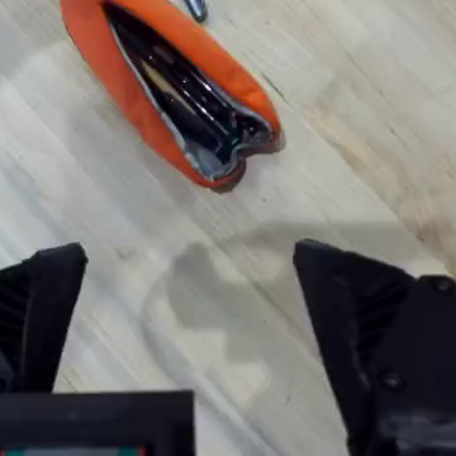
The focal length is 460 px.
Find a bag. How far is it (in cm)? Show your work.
Location: (170, 81)
Endpoints: (127, 117), (209, 35)
Apparent size = sqrt((209 - 127)^2 + (117 - 35)^2) = 116 px
Actual size ≈ 9.4 cm
Depth = focal length * actual size / apparent size = 460 * 9.4 / 116 = 37.3 cm
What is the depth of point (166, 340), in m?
0.439
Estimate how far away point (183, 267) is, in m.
0.435
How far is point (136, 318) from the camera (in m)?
0.443
